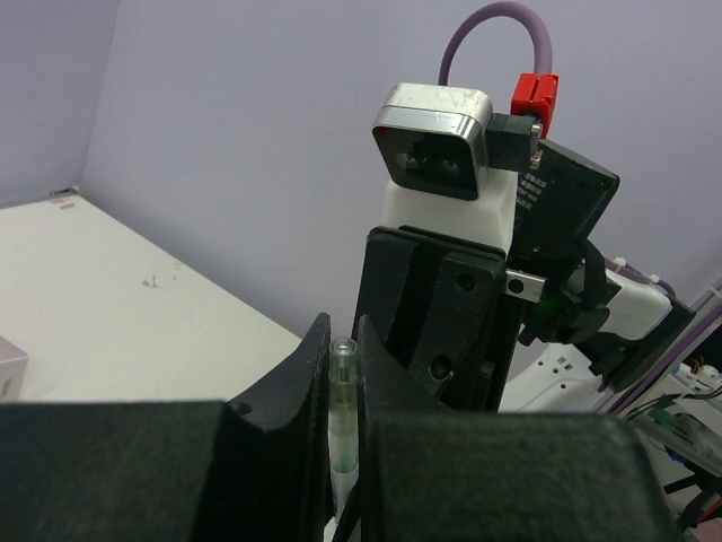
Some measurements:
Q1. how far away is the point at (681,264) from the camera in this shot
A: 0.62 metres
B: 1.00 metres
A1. A

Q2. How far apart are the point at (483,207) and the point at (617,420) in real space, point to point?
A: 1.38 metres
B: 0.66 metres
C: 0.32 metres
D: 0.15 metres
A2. D

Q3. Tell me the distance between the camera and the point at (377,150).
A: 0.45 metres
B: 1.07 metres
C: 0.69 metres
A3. C

